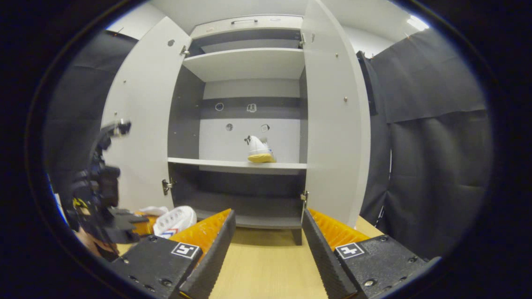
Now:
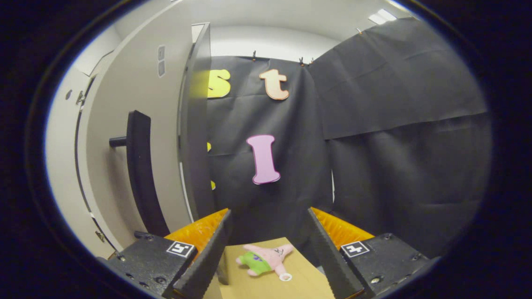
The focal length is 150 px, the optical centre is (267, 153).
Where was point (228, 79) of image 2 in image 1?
hidden
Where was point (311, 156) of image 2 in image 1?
[377, 135]
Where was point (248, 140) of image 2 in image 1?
hidden
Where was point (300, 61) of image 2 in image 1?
[363, 55]
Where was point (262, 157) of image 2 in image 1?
hidden
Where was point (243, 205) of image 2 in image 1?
hidden
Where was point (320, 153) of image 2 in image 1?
[384, 134]
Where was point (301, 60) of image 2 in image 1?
[363, 54]
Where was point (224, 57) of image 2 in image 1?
hidden
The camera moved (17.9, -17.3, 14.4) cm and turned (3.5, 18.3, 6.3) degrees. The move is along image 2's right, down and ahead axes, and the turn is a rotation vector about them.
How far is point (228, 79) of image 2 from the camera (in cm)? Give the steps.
In image 1: hidden, so can't triangulate
Estimated depth: about 83.6 cm
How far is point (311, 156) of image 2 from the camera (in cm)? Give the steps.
In image 1: (377, 135)
Lens distortion: too large to triangulate
Estimated depth: about 91.1 cm
